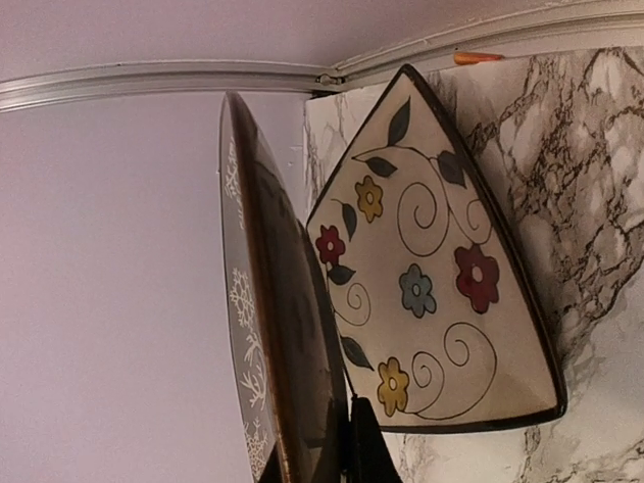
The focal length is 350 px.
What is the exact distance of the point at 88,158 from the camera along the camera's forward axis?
1.074 feet

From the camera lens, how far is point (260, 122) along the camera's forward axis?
1.310 ft

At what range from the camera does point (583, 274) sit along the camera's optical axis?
0.13 m

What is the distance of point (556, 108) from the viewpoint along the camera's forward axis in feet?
0.42

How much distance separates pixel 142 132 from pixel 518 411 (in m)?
0.42

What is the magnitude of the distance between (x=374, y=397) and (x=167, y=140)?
340 millimetres

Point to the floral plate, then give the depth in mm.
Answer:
(436,294), 205 mm

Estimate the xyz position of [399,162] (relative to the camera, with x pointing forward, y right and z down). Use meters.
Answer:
(0.225, 0.051, -0.052)

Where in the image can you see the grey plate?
[264,335]

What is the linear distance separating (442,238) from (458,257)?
0.054ft

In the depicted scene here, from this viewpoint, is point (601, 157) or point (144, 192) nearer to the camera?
point (601, 157)

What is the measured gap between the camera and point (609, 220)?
11.3 centimetres

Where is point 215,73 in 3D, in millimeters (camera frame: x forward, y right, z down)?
(342, -115, -183)

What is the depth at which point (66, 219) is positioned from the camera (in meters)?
0.33

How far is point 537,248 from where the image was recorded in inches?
5.90

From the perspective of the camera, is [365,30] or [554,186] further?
[365,30]

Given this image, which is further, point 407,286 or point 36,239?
point 36,239

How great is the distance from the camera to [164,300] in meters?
0.40

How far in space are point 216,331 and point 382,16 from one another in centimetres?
40.5
